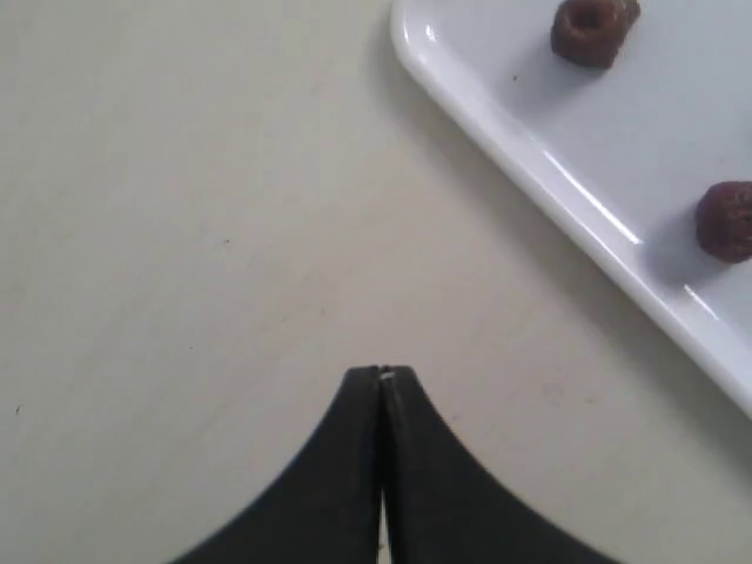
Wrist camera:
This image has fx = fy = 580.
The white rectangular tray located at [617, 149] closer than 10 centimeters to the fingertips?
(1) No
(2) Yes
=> 1
